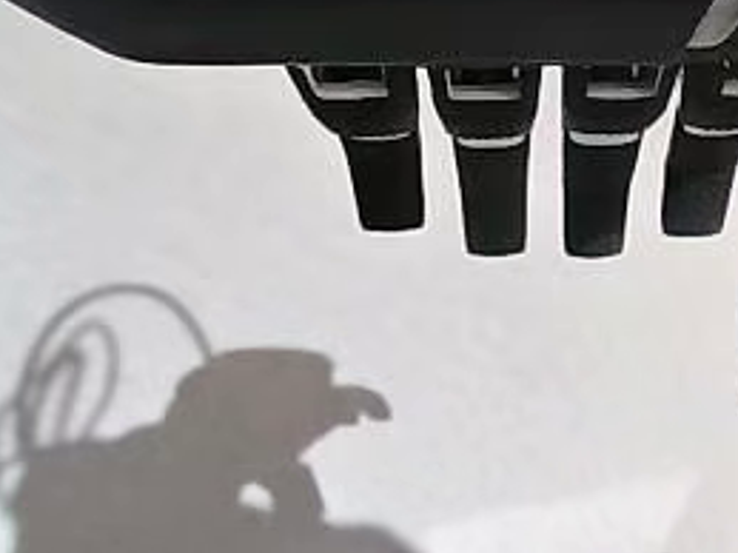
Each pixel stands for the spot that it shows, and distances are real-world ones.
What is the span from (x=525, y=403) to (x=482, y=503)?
0.252ft

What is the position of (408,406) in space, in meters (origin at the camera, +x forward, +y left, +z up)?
(0.626, -0.027, -0.087)

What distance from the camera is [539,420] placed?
0.64m

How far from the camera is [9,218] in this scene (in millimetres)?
606

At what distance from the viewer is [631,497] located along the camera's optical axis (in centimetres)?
64.3

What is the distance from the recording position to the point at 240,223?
25.05 inches

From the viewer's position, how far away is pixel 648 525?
2.099ft

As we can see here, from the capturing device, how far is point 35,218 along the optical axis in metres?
0.61

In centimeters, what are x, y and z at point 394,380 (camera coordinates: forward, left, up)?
(62.9, -1.8, -7.0)

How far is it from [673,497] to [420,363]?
0.706 feet

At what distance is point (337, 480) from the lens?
0.60m

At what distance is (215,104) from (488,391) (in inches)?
10.53

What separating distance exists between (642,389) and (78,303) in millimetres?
385

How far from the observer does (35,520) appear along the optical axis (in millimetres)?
561

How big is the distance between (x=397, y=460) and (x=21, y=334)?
234mm

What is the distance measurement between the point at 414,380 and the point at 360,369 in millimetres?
37

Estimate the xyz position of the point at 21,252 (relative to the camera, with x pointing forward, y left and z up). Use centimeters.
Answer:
(60.1, 20.0, 1.3)

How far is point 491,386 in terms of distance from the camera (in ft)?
2.11
